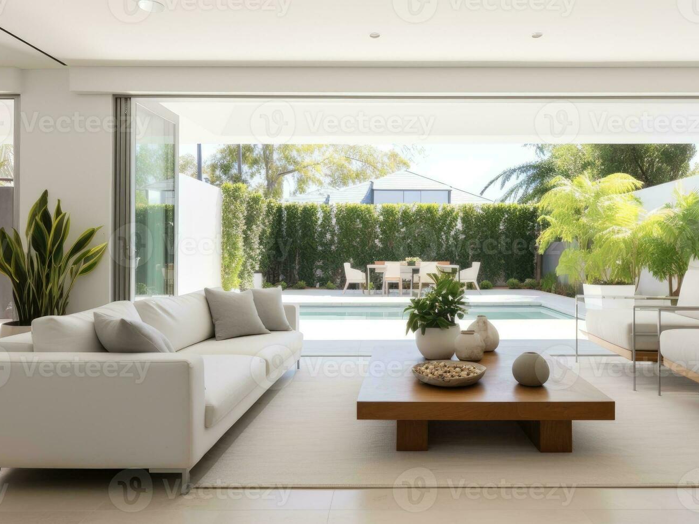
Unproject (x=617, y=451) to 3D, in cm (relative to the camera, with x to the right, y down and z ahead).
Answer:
(139, 98, 277)

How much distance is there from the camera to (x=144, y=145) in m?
5.57

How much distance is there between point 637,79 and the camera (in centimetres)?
483

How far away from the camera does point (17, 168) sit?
17.4 feet

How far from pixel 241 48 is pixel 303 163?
14.1 m

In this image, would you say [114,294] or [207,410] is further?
[114,294]

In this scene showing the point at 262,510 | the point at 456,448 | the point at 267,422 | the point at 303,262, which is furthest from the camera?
the point at 303,262

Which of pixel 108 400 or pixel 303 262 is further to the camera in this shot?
pixel 303 262

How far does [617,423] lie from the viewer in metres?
3.22

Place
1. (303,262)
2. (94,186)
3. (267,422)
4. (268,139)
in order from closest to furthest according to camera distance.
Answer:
1. (267,422)
2. (94,186)
3. (268,139)
4. (303,262)

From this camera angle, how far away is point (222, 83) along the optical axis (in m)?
5.09

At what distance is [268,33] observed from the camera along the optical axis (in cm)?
435

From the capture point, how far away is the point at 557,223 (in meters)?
9.70

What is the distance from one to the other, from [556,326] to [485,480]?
5.33 metres

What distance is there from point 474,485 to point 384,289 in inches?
349

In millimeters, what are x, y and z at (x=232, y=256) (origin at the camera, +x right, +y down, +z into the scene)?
(-2273, -99, 10837)

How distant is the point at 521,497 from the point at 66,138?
503 cm

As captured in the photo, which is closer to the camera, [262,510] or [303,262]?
[262,510]

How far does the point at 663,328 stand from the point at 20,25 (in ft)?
17.8

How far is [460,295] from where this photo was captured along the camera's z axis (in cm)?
354

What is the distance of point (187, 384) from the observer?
7.70ft

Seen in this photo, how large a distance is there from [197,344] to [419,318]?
1.64 metres

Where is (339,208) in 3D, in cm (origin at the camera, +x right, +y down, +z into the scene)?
(-22, -128, 1312)
